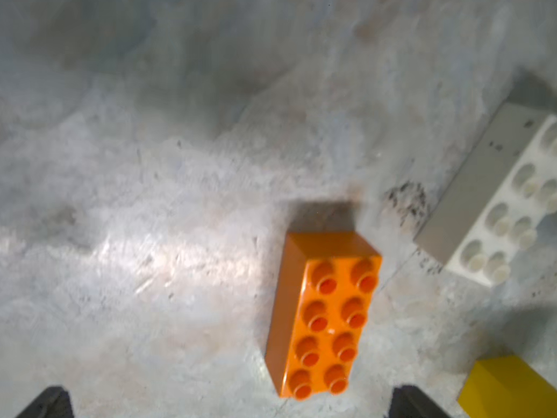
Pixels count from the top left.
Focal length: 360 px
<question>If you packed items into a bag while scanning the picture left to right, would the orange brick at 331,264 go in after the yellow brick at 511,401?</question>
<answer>no</answer>
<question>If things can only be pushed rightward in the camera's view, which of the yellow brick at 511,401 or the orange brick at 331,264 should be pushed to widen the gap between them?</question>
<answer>the yellow brick</answer>
